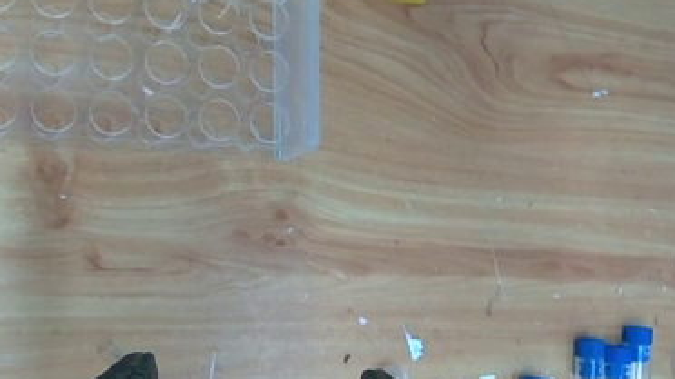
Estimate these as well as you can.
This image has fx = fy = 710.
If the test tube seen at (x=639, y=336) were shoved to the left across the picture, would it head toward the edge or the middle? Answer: the middle
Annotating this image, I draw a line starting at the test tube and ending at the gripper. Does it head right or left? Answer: left
